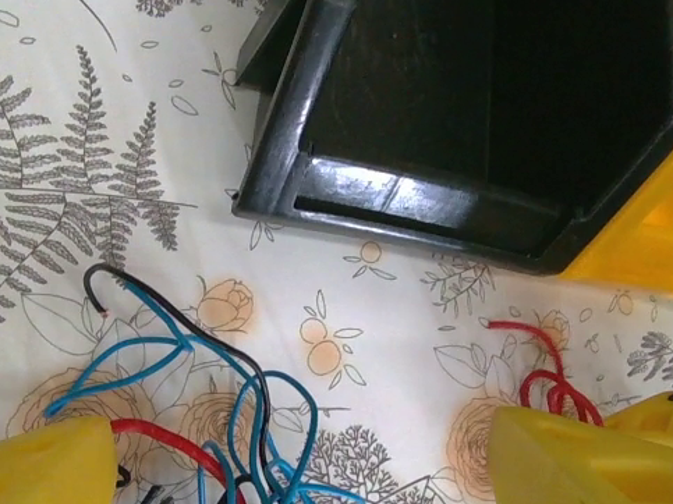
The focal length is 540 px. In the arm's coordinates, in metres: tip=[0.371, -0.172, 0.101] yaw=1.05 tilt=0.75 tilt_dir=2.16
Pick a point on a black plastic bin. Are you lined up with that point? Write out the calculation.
Black plastic bin: at (471, 71)
Going straight down, the gripper lands at: (195, 401)
Offset right in the picture ≈ 0.111 m
Offset up in the picture ≈ 0.130 m
Picture right, in the arm's axes = (cos(yaw), sin(yaw)) = (cos(1.05), sin(1.05)) = (0.498, 0.867)
Picture up, in the arm's axes = (-sin(yaw), cos(yaw)) = (-0.867, 0.498)
Move = offset right * picture right + offset up * picture up = 0.111 * (0.498, 0.867) + 0.130 * (-0.867, 0.498) = (-0.057, 0.161) m
Target = tip + move = (0.371, -0.172) + (-0.057, 0.161) = (0.314, -0.011) m
Length of the move = sqrt((-0.057)^2 + 0.161^2) = 0.171 m
Lined up (within 0.02 m)? 0.171 >= 0.02, so no
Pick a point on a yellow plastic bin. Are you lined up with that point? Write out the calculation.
Yellow plastic bin: at (666, 242)
Going straight down, the gripper lands at: (195, 401)
Offset right in the picture ≈ 0.155 m
Offset up in the picture ≈ 0.051 m
Picture right, in the arm's axes = (cos(yaw), sin(yaw)) = (cos(1.05), sin(1.05)) = (0.498, 0.867)
Picture up, in the arm's axes = (-sin(yaw), cos(yaw)) = (-0.867, 0.498)
Move = offset right * picture right + offset up * picture up = 0.155 * (0.498, 0.867) + 0.051 * (-0.867, 0.498) = (0.033, 0.160) m
Target = tip + move = (0.371, -0.172) + (0.033, 0.160) = (0.404, -0.012) m
Length of the move = sqrt(0.033^2 + 0.160^2) = 0.163 m
Lined up (within 0.02 m)? 0.163 >= 0.02, so no
